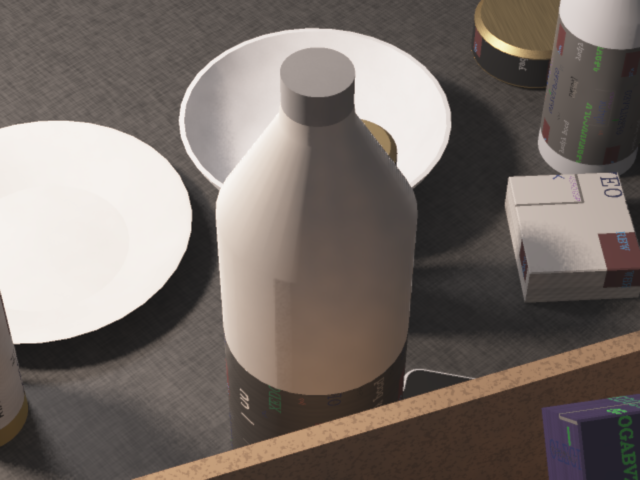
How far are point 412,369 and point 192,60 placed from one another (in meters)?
0.316

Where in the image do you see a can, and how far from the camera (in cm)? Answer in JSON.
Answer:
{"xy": [515, 40], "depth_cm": 101.6}

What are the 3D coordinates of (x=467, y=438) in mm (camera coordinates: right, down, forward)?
(61, 82, 600)

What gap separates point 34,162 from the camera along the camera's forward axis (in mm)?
966

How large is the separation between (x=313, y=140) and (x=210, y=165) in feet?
1.205

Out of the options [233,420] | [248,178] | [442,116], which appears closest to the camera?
[248,178]

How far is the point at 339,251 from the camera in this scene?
600mm

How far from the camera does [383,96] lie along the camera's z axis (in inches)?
39.18

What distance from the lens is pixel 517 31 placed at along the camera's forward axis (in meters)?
1.023

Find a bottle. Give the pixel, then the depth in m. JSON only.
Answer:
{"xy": [314, 261], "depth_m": 0.601}

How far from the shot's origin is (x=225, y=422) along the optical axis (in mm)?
839

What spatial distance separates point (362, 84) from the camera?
1002 millimetres

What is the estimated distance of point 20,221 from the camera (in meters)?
0.939

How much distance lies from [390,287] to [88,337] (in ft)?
1.012

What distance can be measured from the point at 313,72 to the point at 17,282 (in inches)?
15.32

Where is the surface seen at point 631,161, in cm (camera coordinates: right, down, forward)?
(21.0, -5.3, 97.7)

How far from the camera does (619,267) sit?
883 mm

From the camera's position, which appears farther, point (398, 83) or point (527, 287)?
point (398, 83)

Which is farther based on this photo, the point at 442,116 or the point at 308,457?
the point at 442,116
